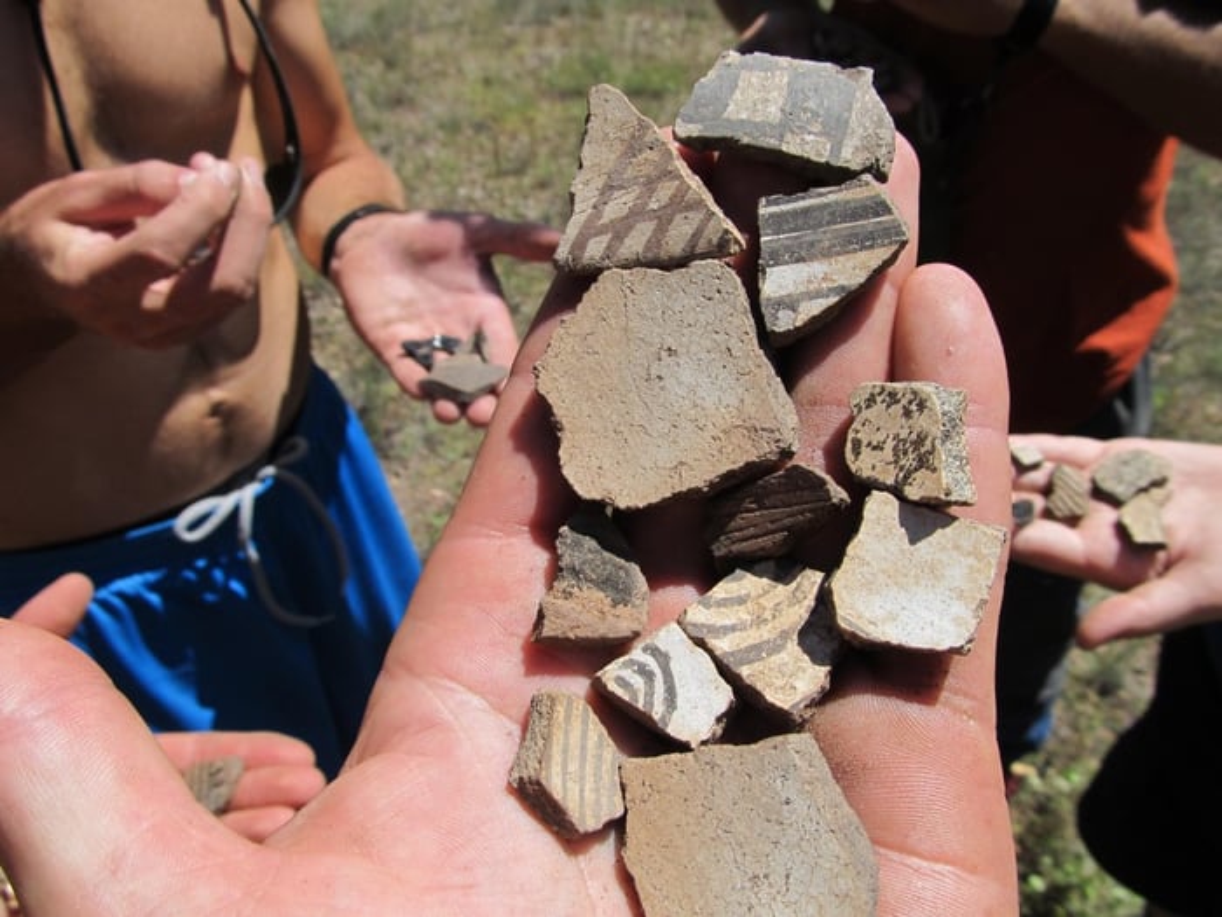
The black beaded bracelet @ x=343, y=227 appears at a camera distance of 93 cm.
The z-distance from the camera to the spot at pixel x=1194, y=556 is 82 cm.
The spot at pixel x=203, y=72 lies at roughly 79 cm from the camera.
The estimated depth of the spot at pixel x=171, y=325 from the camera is 72 cm.
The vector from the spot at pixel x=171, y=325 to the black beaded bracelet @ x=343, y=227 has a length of 23 cm.
